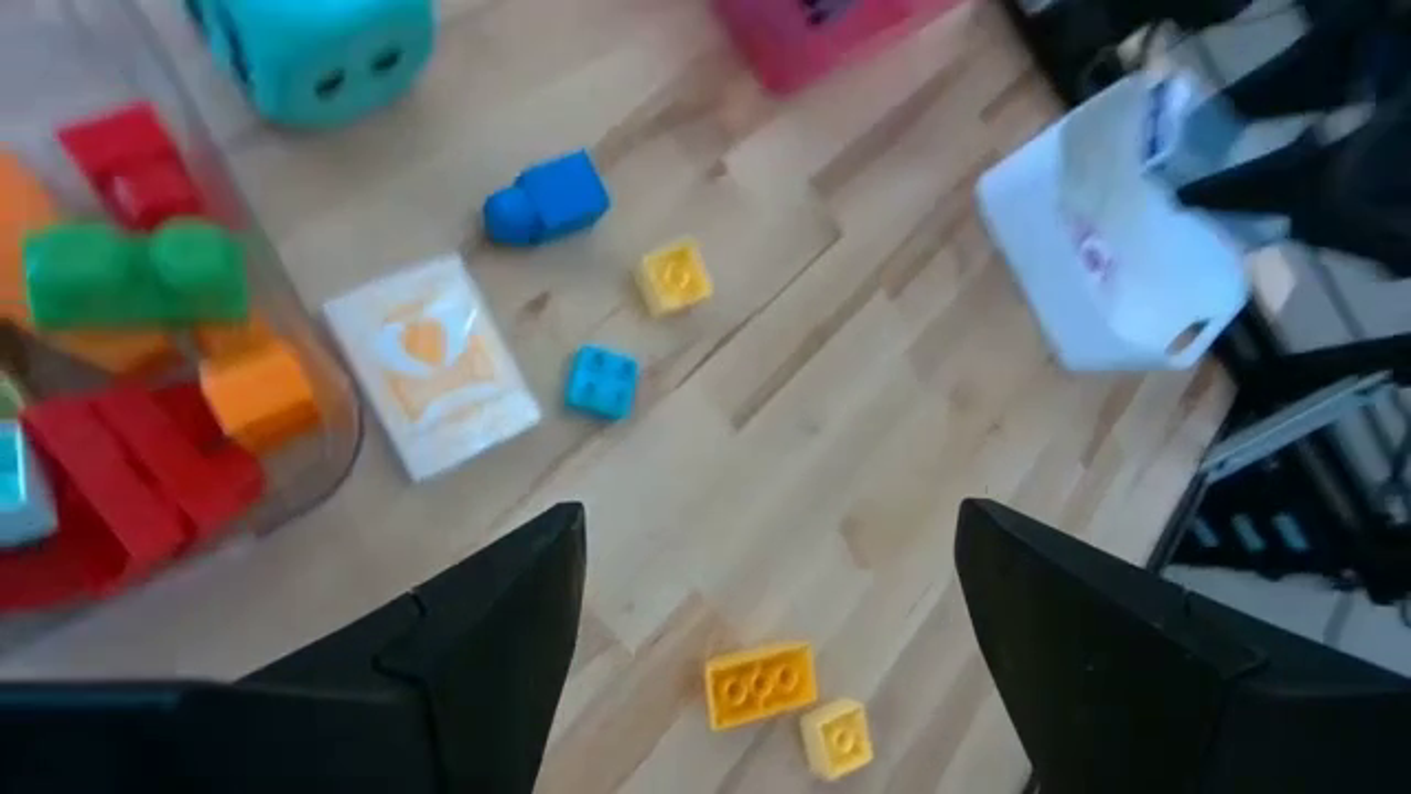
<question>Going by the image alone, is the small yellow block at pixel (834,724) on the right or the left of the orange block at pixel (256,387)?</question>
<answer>right</answer>
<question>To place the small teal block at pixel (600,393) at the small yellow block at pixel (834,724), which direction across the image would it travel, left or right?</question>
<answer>right</answer>
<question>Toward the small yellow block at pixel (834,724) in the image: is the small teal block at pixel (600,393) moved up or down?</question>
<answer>down</answer>
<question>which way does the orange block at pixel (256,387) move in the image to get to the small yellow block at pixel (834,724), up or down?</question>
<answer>down</answer>
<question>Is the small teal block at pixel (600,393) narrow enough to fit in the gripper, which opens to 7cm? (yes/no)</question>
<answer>yes</answer>
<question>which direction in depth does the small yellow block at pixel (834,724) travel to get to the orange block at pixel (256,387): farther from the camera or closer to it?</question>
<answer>closer</answer>
